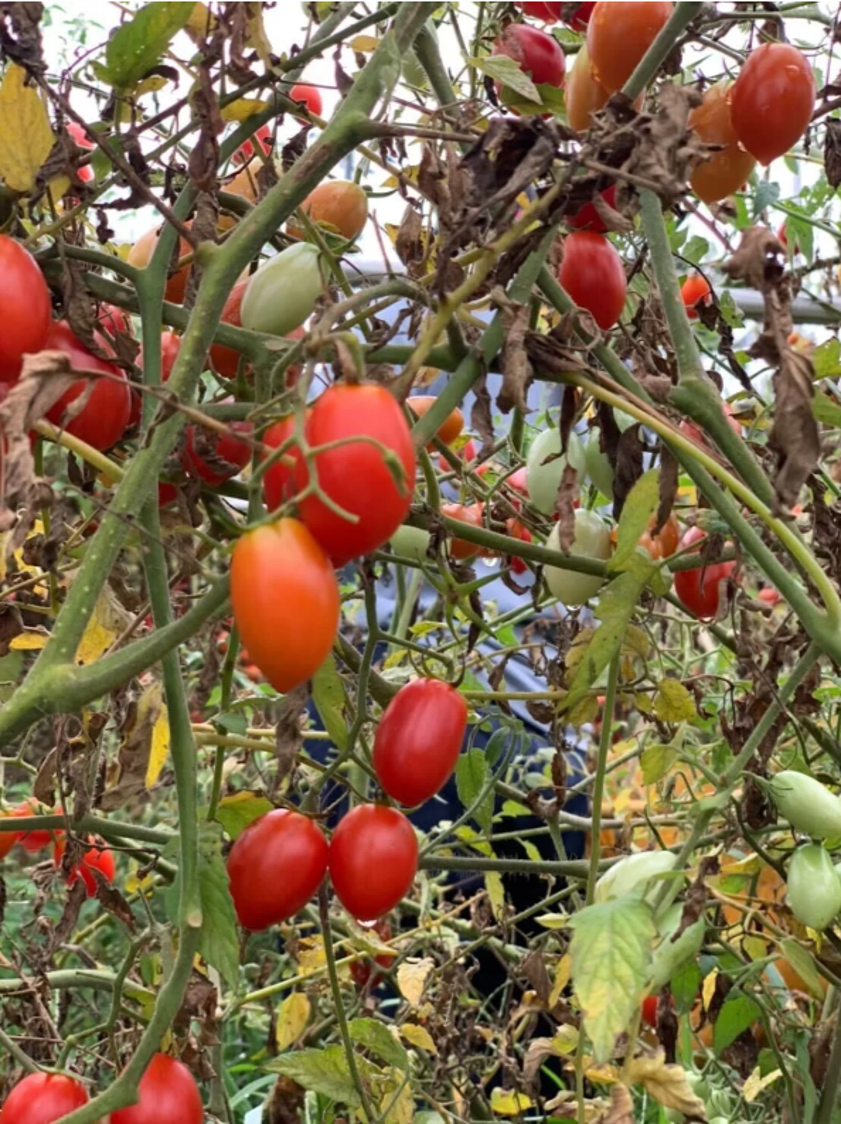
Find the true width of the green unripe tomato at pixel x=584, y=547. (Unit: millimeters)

25 mm

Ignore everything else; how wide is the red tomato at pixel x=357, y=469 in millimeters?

32 mm

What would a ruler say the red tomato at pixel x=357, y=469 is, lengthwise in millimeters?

48 mm

